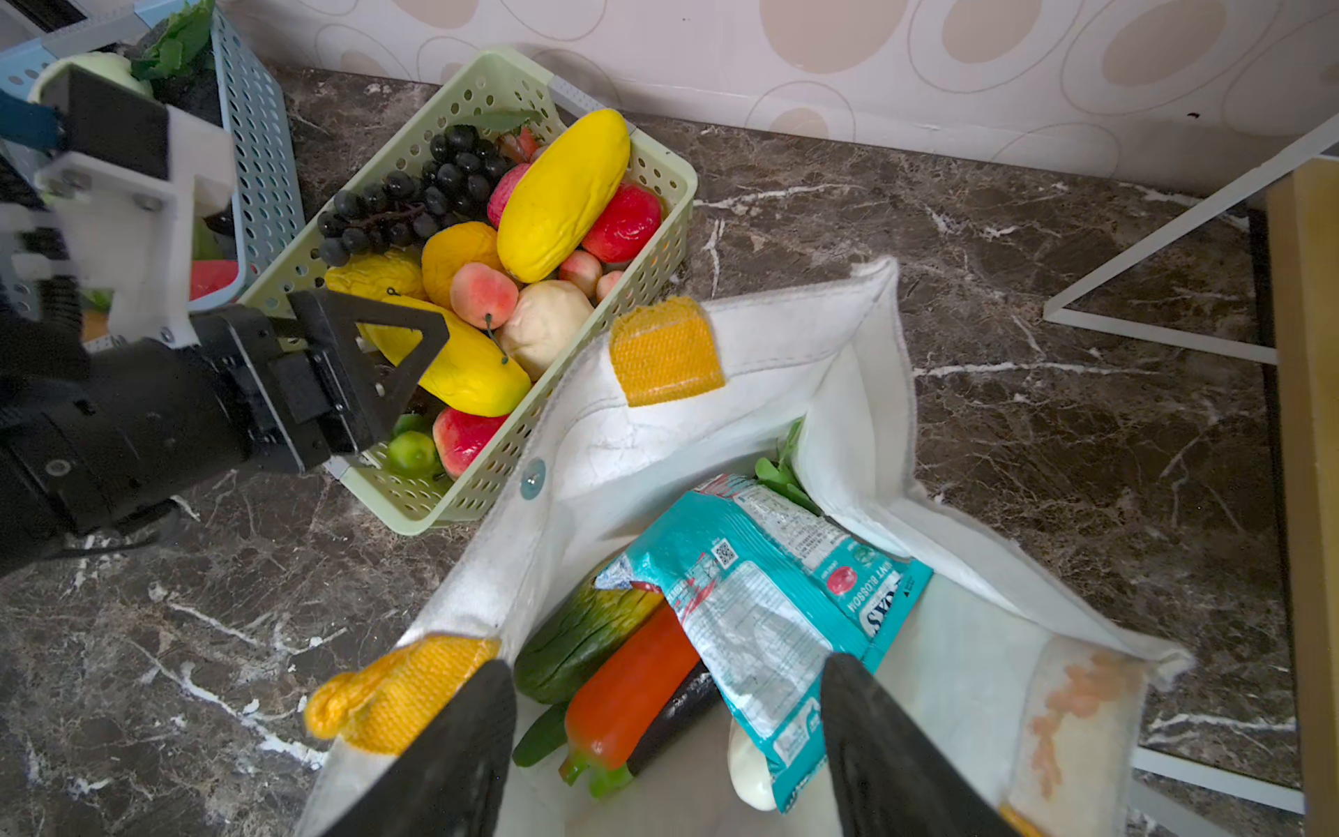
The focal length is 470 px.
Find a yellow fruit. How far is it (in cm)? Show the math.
Location: (565, 190)
Edge pixels: (507, 270), (620, 115)
Size in the image = √((620 - 507)² + (270 - 115)²) = 192 px
Physical size ≈ 12.3 cm
Depth = focal length · physical size / size in the image = 470 · 12.3 / 192 = 30.1 cm
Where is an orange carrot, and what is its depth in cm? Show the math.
Location: (625, 695)
Edge pixels: (593, 676), (653, 720)
Size in the image = √((653 - 593)² + (720 - 676)²) = 74 px
Physical size ≈ 4.0 cm
Depth = focal length · physical size / size in the image = 470 · 4.0 / 74 = 25.4 cm
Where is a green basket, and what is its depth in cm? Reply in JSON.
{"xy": [499, 82], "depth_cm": 37.7}
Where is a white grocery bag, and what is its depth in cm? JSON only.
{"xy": [997, 635], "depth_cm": 17.7}
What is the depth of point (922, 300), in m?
0.383
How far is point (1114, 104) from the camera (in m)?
0.358
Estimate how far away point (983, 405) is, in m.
0.361
